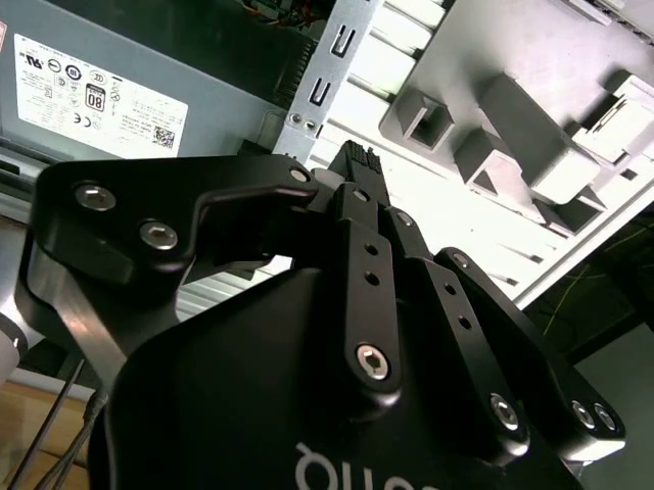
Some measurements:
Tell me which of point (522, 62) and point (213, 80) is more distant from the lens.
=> point (522, 62)
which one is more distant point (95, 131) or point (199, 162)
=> point (95, 131)
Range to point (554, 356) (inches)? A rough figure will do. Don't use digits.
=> four inches
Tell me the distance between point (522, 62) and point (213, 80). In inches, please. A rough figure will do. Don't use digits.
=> ten inches
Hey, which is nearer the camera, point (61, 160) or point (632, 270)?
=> point (61, 160)
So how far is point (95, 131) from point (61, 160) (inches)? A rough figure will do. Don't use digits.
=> one inch
